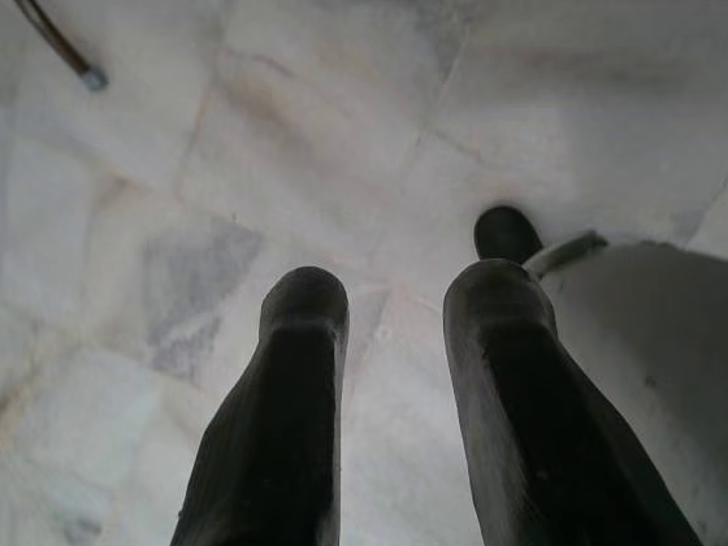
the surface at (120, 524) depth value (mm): 790
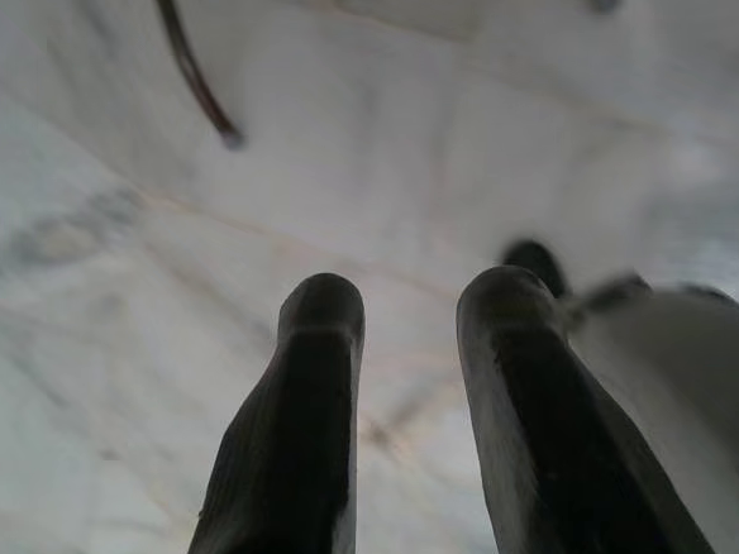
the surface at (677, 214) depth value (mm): 543
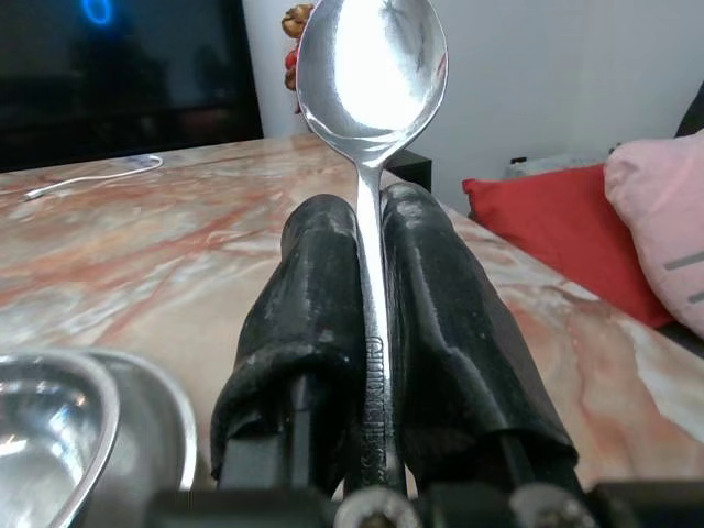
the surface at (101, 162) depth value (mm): 801
